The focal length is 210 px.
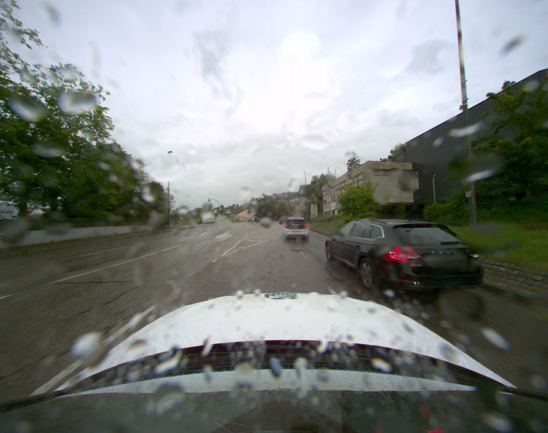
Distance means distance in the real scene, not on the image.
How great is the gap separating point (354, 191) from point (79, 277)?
1418cm

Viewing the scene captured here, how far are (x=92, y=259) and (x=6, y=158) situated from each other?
36.8ft

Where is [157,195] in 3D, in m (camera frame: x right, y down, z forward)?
(-15.23, -2.52, 25.89)

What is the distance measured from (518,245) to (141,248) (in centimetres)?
1468

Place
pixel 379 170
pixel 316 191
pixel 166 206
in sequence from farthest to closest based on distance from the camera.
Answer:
pixel 316 191
pixel 166 206
pixel 379 170

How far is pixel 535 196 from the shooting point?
422 inches

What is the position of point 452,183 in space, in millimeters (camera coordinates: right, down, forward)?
(17303, -3139, 20336)

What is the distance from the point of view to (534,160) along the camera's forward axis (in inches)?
391

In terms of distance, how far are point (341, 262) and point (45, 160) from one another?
1913cm

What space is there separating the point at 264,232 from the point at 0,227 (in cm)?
1775

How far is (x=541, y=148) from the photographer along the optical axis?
10161mm

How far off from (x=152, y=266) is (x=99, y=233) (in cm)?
1478

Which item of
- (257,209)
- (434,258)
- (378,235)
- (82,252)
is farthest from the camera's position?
(257,209)

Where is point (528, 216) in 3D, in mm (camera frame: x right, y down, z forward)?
(12599, 49, 10324)

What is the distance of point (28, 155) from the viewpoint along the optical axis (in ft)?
36.8

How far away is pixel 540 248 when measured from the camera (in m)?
4.68

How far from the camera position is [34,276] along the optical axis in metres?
5.94

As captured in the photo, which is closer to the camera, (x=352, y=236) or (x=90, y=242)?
(x=352, y=236)

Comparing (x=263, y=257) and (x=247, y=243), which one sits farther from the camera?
(x=247, y=243)

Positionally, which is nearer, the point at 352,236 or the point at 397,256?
the point at 397,256

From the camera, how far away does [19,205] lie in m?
14.0

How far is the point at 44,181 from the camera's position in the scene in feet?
39.2

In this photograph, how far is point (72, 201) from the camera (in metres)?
15.6
